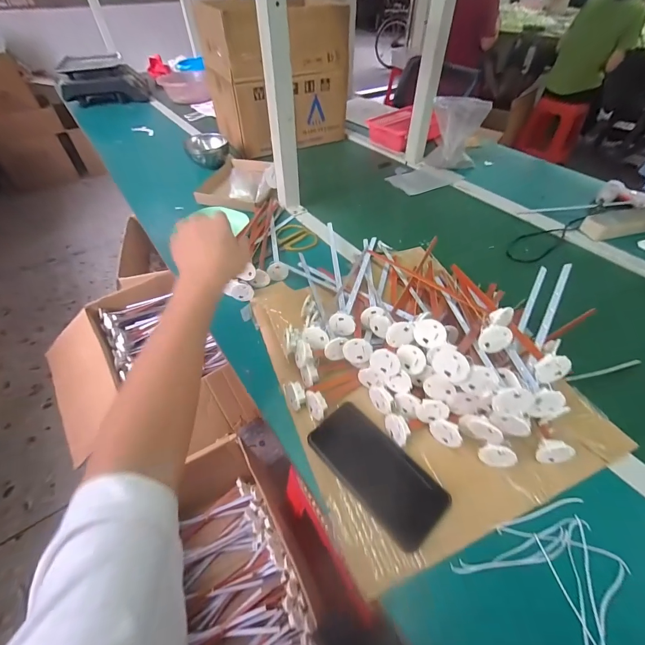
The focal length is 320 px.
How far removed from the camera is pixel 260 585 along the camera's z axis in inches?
33.83

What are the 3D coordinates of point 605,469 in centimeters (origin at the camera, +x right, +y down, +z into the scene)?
(33.9, 17.6, 38.3)

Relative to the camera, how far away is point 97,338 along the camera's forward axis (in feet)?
3.593

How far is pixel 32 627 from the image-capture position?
0.576 ft

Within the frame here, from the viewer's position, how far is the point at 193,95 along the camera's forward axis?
1.614 m

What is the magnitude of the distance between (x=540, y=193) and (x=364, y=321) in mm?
756

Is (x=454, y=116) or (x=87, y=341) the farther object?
(x=87, y=341)

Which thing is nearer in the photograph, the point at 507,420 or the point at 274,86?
the point at 507,420

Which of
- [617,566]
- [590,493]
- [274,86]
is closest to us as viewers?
[617,566]

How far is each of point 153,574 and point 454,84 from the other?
73.36 inches

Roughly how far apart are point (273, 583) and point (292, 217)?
0.956 metres

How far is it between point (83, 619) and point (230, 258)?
34.1cm

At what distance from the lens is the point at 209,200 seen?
78.1cm

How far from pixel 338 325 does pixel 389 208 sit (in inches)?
19.94

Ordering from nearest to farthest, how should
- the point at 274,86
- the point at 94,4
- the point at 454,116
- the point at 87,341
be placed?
the point at 274,86
the point at 454,116
the point at 87,341
the point at 94,4

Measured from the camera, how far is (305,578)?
0.631 m

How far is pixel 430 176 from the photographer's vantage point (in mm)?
913

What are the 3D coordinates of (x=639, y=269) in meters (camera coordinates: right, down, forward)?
(0.627, -0.105, 0.633)

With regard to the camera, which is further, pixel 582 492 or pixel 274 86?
pixel 274 86

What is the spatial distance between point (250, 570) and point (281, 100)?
3.829 ft

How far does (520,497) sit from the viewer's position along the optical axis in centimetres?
36.4

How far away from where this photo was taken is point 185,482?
92.5 cm

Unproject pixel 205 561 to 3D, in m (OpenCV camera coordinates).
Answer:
(-0.333, 0.681, 0.911)
